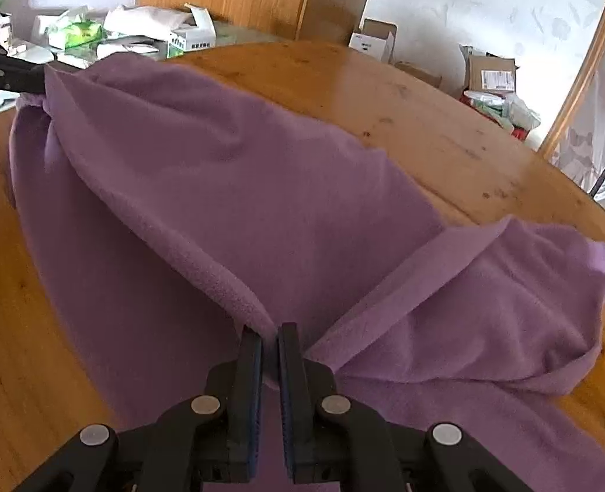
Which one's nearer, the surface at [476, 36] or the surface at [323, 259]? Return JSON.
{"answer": "surface at [323, 259]"}
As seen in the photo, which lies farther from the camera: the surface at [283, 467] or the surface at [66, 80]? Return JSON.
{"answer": "surface at [66, 80]"}
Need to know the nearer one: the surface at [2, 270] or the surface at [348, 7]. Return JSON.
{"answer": "surface at [2, 270]"}
